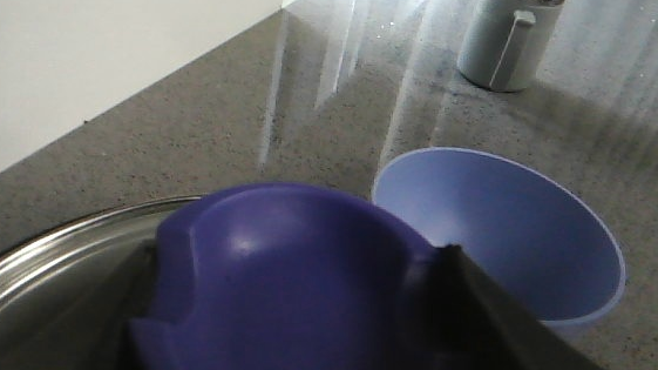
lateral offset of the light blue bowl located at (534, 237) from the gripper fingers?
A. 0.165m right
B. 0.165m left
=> A. 0.165m right
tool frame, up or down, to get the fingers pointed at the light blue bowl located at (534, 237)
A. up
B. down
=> B. down
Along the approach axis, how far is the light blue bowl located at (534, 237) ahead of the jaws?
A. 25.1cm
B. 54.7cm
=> A. 25.1cm
